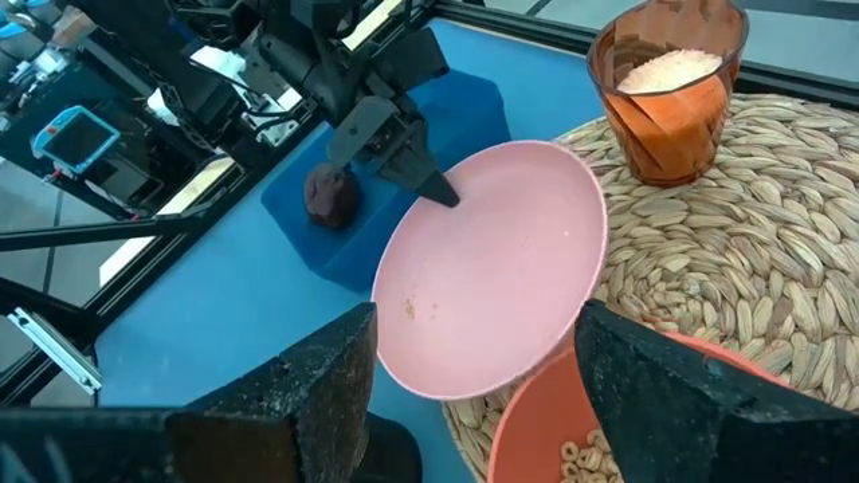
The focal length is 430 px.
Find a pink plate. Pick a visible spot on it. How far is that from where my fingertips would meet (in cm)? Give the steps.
Where the fingertips would meet: at (473, 316), depth ≈ 10.9 cm
Pink plate: at (490, 267), depth ≈ 31.4 cm
Ahead = object depth - fingertip depth = 31.4 - 10.9 = 20.5 cm
Right of the fingertips ≈ 3.2 cm
Down from the fingertips ≈ -0.1 cm
Total distance = √(ahead² + right² + down²) = √(20.5² + 3.2² + (-0.1)²) = 20.7 cm
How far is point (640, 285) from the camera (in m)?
0.31
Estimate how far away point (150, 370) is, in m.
0.54
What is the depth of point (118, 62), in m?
2.22
